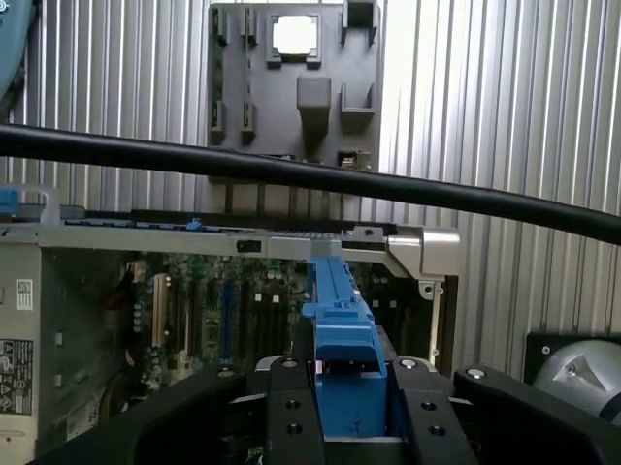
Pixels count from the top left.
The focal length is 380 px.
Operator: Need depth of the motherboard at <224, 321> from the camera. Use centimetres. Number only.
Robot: 45.4
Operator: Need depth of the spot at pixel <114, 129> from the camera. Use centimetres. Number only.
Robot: 46.8
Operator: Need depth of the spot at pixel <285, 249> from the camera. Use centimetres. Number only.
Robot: 30.4
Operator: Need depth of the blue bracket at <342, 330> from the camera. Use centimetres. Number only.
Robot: 11.8
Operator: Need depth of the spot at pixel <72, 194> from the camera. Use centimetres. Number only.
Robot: 47.2
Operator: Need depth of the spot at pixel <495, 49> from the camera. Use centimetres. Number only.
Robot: 45.8
